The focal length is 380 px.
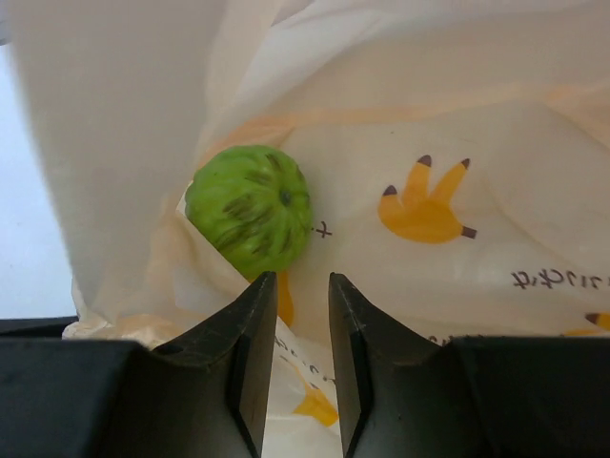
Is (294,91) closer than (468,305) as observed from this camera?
No

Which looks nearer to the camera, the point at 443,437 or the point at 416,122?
the point at 443,437

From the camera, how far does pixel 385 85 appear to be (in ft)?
0.735

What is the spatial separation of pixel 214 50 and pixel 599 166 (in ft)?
0.868

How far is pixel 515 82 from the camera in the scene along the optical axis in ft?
0.670

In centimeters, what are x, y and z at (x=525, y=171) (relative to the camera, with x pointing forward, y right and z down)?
(19.4, 11.7, -2.9)

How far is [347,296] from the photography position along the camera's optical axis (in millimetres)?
113

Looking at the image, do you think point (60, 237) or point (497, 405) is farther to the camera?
point (60, 237)

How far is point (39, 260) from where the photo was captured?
0.350 metres

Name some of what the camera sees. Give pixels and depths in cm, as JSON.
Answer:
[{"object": "bag", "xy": [457, 114], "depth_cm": 20.9}]

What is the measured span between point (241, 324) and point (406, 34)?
0.203 metres

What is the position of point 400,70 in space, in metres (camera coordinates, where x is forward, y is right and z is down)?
(0.222, 0.059, -0.093)

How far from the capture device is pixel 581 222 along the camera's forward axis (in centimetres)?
17.9

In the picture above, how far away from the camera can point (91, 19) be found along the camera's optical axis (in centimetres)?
35.3

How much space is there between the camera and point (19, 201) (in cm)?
37.1

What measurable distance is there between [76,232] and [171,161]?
107 mm

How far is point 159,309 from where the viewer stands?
18.8 centimetres

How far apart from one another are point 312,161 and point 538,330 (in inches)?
5.84
